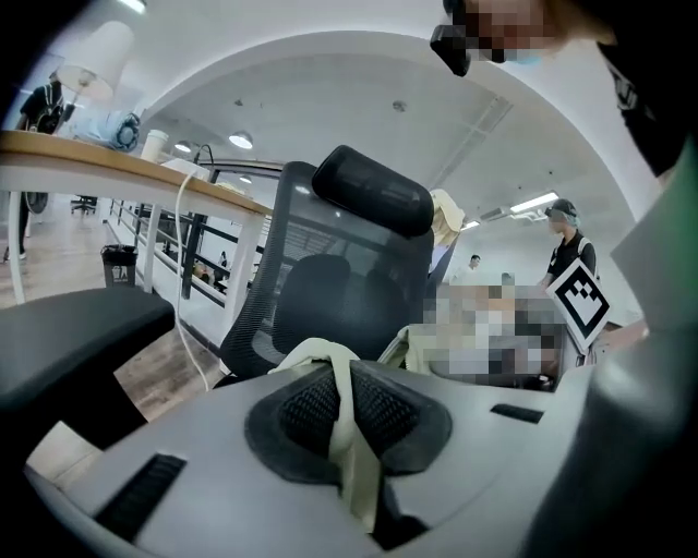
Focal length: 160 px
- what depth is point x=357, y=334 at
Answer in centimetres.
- Its depth is about 36.1 cm.
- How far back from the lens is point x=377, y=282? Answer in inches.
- About 16.1 in.
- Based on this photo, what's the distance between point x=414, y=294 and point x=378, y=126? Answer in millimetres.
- The distance is about 3850 mm.
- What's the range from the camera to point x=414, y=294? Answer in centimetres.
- About 44.3 cm from the camera.
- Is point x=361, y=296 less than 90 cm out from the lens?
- Yes.
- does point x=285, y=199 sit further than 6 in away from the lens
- Yes.
